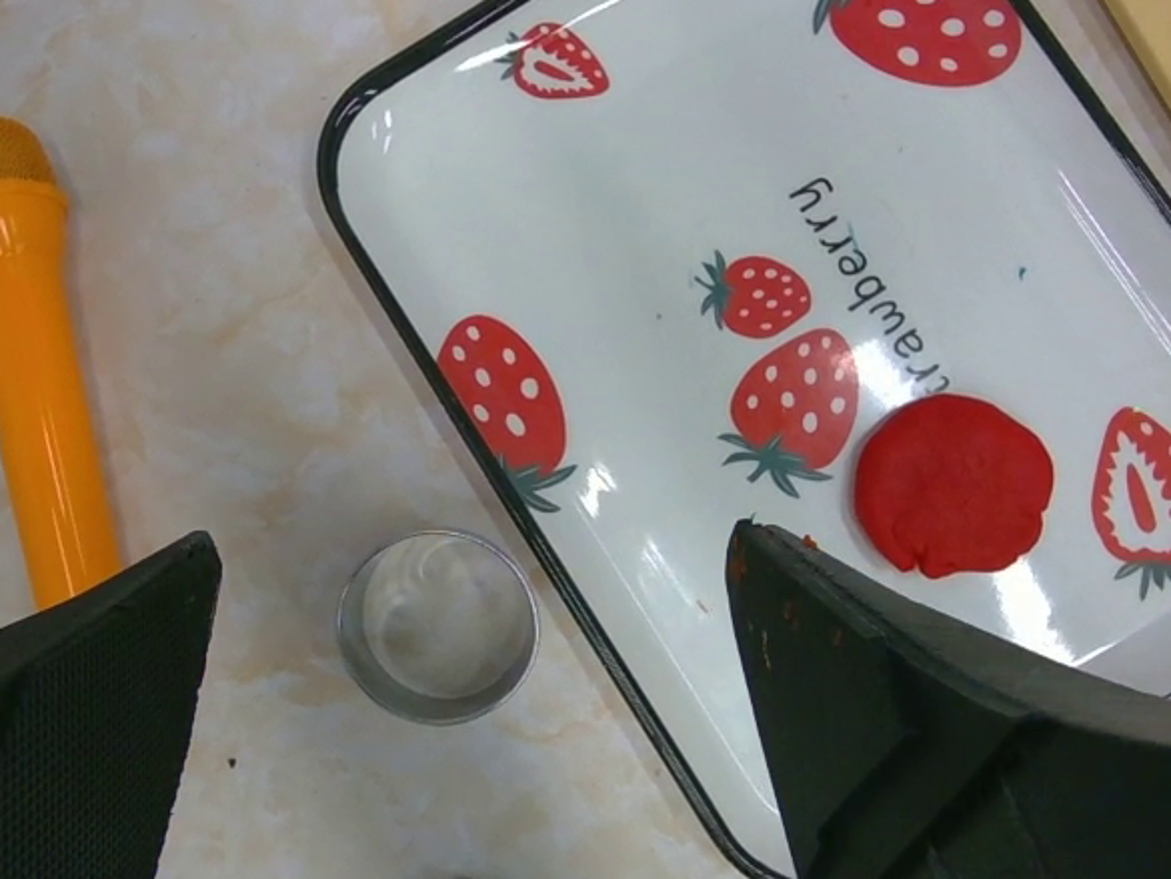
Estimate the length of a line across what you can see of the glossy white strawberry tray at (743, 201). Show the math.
Physical span ≈ 27.4 cm
Opposite edges: (531, 539), (1138, 161)
Span in the image = √((1138 − 531)² + (539 − 161)²) = 715 px
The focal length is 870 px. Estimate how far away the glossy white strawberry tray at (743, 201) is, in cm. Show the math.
Depth = focal length × physical span / span in the image = 870 × 27.4 / 715 = 33.3 cm
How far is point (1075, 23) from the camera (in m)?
0.335
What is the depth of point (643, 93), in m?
0.341
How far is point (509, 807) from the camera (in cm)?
33.0
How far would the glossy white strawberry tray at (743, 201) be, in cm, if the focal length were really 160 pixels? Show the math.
Depth = focal length × physical span / span in the image = 160 × 27.4 / 715 = 6.1 cm
